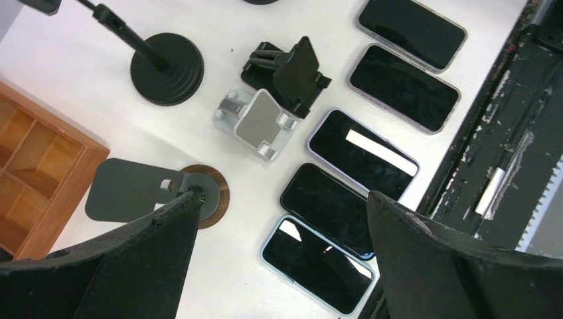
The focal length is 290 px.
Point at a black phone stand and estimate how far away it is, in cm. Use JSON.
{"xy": [282, 72], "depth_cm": 32.9}
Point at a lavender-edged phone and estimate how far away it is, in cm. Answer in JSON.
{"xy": [344, 145], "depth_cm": 40.3}
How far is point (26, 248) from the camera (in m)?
0.386
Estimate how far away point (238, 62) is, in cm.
43.5
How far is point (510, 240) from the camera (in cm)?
38.1
